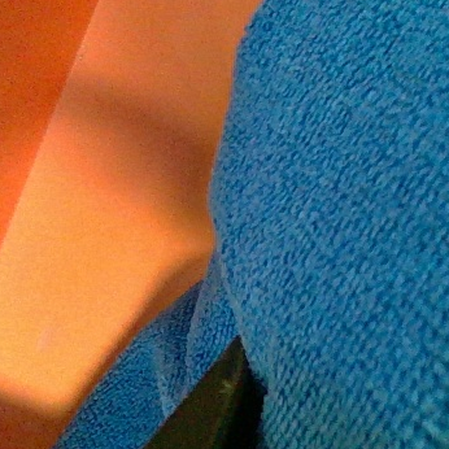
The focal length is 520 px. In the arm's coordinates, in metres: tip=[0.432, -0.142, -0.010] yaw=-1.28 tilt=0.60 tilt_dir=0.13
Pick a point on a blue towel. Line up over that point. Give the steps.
Blue towel: pixel (427, 214)
Going straight down, the gripper lands at: (325, 350)
Offset right in the picture ≈ 0.005 m
Offset up in the picture ≈ 0.023 m
Picture right, in the arm's axes = (cos(yaw), sin(yaw)) = (cos(-1.28), sin(-1.28)) = (0.287, -0.958)
Picture up, in the arm's axes = (-sin(yaw), cos(yaw)) = (0.958, 0.287)
Move = offset right × picture right + offset up × picture up = 0.005 × (0.287, -0.958) + 0.023 × (0.958, 0.287) = (0.023, 0.002) m
New position = tip + move = (0.432, -0.142) + (0.023, 0.002) = (0.455, -0.140) m
Distance to move = √(0.023² + 0.002²) = 0.023 m
Lined up already (within 0.02 m)? 0.023 ≥ 0.02, so no
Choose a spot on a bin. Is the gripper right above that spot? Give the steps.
Bin: pixel (26, 175)
Going straight down, the gripper lands at: (325, 350)
Offset right in the picture ≈ -0.088 m
Offset up in the picture ≈ 0.045 m
Picture right, in the arm's axes = (cos(yaw), sin(yaw)) = (cos(-1.28), sin(-1.28)) = (0.287, -0.958)
Picture up, in the arm's axes = (-sin(yaw), cos(yaw)) = (0.958, 0.287)
Move = offset right × picture right + offset up × picture up = -0.088 × (0.287, -0.958) + 0.045 × (0.958, 0.287) = (0.018, 0.097) m
New position = tip + move = (0.432, -0.142) + (0.018, 0.097) = (0.450, -0.045) m
Distance to move = √(0.018² + 0.097²) = 0.099 m
Lined up (within 0.02 m)? 0.099 ≥ 0.02, so no
